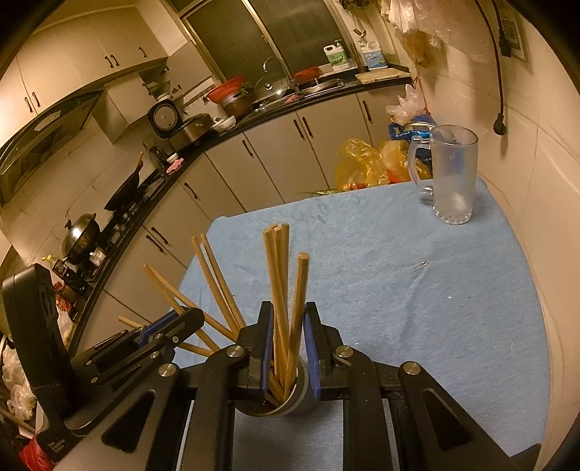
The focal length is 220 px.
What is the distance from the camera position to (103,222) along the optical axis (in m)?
1.12

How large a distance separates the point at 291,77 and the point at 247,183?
93.8cm

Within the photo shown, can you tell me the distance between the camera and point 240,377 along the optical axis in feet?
0.23

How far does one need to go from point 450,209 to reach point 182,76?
2.13m

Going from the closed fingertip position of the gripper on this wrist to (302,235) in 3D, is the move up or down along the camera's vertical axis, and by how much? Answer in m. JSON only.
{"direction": "up", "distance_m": 0.064}

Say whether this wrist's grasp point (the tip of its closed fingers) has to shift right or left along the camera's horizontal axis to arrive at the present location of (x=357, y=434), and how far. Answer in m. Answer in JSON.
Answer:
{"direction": "right", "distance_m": 0.019}

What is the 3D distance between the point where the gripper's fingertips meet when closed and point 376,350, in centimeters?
18.3

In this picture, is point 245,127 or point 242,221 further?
point 245,127

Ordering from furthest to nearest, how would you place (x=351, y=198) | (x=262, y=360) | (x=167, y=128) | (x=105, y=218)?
(x=167, y=128), (x=105, y=218), (x=351, y=198), (x=262, y=360)

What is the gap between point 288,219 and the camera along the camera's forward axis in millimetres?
487

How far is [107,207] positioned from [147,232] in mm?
438

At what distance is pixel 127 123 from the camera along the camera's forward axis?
103.0 centimetres

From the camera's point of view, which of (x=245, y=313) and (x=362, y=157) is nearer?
(x=245, y=313)

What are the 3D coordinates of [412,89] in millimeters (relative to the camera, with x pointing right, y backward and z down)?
(566, -678, -714)

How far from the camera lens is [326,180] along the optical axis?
1.46 metres

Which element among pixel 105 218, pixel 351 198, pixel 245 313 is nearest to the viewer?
pixel 245 313

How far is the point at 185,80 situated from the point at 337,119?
1414mm

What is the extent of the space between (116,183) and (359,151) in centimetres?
159.3

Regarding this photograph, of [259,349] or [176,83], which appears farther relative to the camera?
[176,83]

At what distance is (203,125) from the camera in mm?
1331

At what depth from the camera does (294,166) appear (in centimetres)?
141.5

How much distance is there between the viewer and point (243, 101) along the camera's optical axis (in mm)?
1408

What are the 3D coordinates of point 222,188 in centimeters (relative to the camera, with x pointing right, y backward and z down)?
(-47.9, -157.6, -45.6)

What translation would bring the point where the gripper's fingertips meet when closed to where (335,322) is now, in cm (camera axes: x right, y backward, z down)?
(6.7, -16.4, 6.4)

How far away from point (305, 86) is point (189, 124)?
2.934 feet

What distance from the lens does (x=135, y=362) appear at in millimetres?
103

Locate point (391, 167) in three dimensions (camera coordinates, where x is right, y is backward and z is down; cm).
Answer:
(35.9, -66.0, -28.0)
